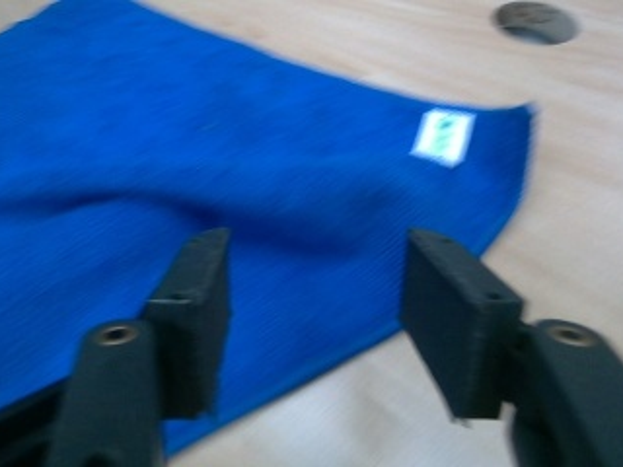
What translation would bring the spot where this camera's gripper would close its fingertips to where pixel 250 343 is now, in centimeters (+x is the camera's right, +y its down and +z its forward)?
(-2.3, 3.3, 3.8)

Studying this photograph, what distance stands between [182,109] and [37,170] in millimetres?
76

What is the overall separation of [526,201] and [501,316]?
13.9 cm

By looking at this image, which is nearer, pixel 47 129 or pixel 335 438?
pixel 335 438

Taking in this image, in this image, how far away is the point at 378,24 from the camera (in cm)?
26.9

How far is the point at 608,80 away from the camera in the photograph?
23.9 centimetres

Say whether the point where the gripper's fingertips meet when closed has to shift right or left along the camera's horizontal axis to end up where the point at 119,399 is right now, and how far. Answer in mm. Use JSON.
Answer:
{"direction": "left", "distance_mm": 25}

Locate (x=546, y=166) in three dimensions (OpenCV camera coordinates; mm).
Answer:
(108, -31, 203)

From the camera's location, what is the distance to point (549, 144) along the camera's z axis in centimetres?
21.1

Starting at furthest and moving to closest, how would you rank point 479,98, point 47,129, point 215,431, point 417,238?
point 479,98, point 47,129, point 215,431, point 417,238

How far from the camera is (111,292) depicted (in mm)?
160

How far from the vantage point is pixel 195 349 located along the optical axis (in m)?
0.069

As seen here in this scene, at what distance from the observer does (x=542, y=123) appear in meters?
0.219

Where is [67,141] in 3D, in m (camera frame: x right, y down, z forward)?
(-0.123, -0.047, 0.204)

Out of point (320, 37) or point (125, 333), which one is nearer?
point (125, 333)

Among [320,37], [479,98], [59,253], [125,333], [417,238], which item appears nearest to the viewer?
[125,333]

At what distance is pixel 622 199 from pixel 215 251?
0.616 feet

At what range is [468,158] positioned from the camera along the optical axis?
200 mm

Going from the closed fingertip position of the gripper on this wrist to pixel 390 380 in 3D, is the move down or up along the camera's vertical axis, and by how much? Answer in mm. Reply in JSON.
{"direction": "down", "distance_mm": 44}

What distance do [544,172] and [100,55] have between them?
25.1cm

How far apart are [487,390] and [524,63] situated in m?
0.232

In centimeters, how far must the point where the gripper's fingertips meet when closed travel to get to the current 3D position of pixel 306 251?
5.8

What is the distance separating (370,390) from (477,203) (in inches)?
3.69

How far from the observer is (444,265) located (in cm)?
8.2

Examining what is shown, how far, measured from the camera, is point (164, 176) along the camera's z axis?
177 mm

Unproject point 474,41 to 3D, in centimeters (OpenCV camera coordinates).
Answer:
(9.7, -11.5, 26.0)

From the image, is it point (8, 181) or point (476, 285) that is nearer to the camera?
point (476, 285)
